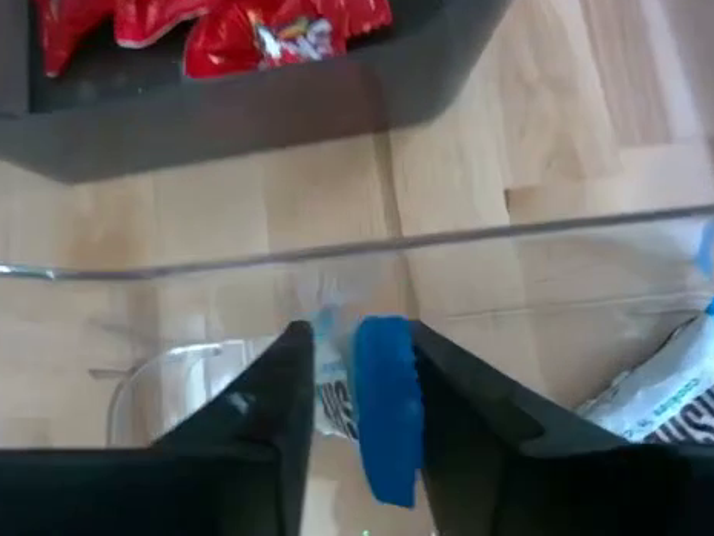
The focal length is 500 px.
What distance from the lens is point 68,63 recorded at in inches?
7.98

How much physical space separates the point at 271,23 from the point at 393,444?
15.4 centimetres

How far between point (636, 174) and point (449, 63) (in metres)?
0.09

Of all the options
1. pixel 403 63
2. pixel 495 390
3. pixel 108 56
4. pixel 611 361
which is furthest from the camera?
pixel 108 56

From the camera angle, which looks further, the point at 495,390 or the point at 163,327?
the point at 163,327

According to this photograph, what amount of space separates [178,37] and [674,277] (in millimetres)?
210

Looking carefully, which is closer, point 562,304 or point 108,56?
point 562,304

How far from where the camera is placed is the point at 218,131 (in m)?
0.17

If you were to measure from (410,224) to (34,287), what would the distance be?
14.8 centimetres

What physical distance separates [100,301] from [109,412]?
0.04 metres

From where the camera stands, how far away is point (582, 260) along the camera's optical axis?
0.604 feet

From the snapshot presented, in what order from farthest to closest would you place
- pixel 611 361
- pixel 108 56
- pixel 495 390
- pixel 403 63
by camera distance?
pixel 108 56
pixel 611 361
pixel 403 63
pixel 495 390

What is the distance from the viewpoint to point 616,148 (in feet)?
0.63

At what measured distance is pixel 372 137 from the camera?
0.641 feet

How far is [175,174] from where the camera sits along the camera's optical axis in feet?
0.64

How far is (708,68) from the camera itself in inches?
7.80

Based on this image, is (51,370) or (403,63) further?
(51,370)

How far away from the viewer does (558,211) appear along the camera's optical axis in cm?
18.8

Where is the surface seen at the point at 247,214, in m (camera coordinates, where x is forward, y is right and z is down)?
(0.191, -0.042, -0.021)

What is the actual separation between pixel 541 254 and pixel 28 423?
0.650 ft

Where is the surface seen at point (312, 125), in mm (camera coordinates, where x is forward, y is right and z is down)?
(175, -16, -50)

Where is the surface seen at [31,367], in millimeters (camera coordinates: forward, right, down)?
(180, -123, 38)

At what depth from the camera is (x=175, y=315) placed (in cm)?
18.3
